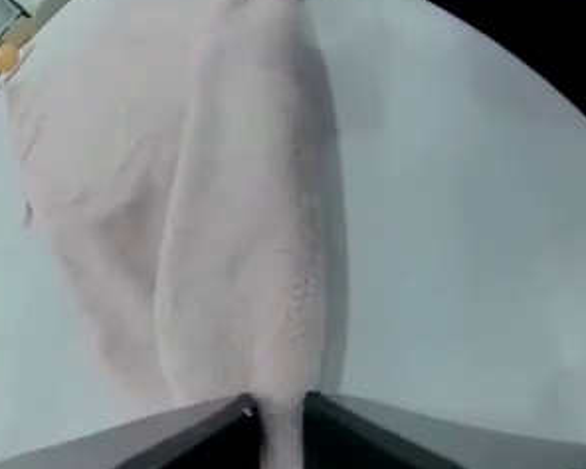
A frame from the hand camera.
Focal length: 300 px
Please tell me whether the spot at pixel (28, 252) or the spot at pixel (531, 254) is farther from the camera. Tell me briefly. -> The spot at pixel (28, 252) is farther.
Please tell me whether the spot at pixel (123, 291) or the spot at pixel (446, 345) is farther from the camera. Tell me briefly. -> The spot at pixel (123, 291) is farther.
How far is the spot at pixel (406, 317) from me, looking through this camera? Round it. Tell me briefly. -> I'd estimate 11 cm.
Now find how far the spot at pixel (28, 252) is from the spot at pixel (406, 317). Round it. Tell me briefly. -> It's about 28 cm.
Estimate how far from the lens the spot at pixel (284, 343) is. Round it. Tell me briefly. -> Roughly 12 cm from the viewpoint.
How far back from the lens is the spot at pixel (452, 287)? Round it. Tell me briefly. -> It's roughly 10 cm from the lens.
